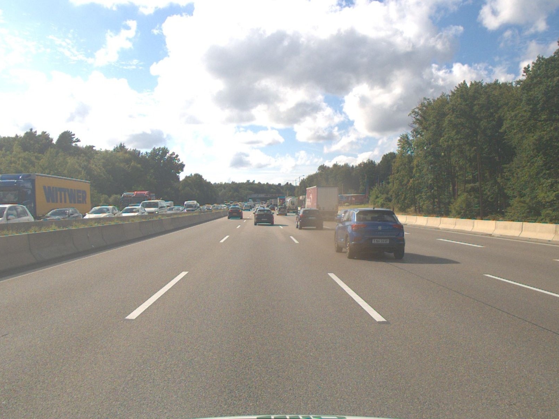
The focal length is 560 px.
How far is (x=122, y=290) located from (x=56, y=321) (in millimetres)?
2843

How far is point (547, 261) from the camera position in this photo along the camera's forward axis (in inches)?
661

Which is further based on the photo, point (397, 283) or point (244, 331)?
point (397, 283)

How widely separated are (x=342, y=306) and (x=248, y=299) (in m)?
1.65

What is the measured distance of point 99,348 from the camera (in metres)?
6.12

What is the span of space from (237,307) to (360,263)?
8008mm

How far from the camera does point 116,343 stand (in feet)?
21.1

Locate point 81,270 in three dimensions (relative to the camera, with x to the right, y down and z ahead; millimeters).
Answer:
(-4835, 1429, 13727)

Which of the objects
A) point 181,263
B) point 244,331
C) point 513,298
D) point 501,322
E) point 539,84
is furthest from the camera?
point 539,84

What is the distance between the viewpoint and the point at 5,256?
13.5 metres

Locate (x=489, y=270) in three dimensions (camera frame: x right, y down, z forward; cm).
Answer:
(534, 147, 1443)

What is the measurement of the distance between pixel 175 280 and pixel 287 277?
249 cm

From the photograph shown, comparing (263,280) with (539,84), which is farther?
(539,84)

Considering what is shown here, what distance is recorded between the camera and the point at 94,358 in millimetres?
5660

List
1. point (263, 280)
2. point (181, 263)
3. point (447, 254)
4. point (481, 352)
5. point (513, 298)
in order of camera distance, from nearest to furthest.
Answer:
point (481, 352) < point (513, 298) < point (263, 280) < point (181, 263) < point (447, 254)

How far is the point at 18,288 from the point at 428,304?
7.54m

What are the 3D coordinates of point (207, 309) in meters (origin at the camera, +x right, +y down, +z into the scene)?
(-1.09, 1.44, 8.50)

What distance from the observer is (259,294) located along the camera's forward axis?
10191 millimetres

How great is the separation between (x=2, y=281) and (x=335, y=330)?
311 inches

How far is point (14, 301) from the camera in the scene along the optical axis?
9280mm

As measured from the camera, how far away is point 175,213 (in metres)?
49.1

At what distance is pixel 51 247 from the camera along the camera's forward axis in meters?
16.5

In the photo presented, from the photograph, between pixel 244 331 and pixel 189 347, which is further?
pixel 244 331
